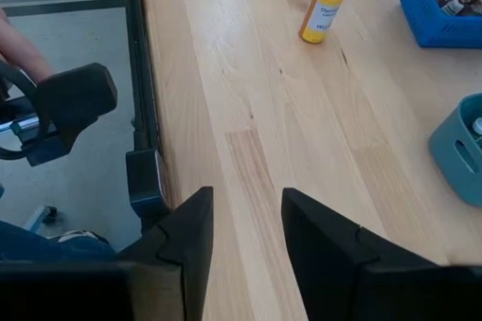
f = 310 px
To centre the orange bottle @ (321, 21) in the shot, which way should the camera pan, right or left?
right
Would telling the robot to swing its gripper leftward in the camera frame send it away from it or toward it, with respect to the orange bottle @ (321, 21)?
away from it
